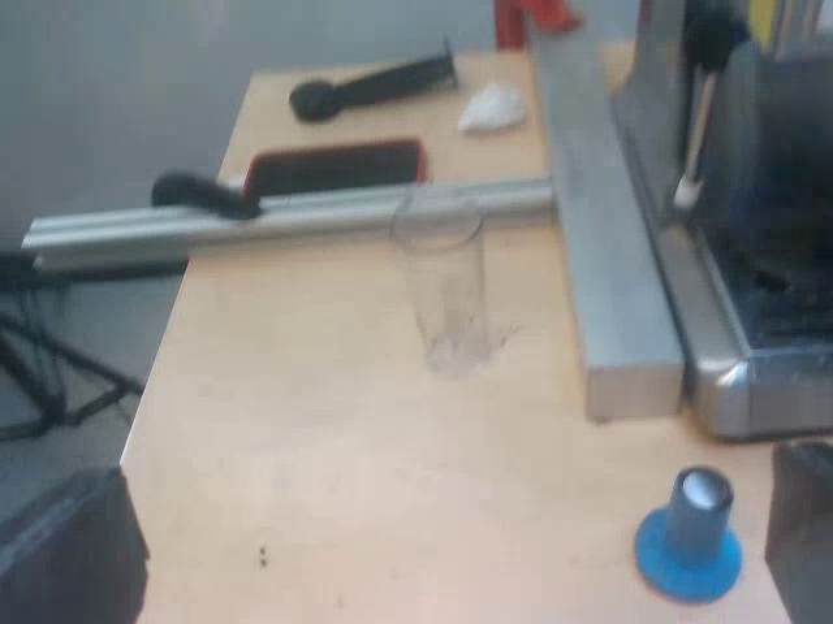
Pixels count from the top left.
Estimate the white wad at x=492, y=109's real width, not how big it looks in the image. -> 4.9 centimetres
Where along the depth axis is the tamper at x=690, y=536, counting from the camera? -> 36.6 centimetres
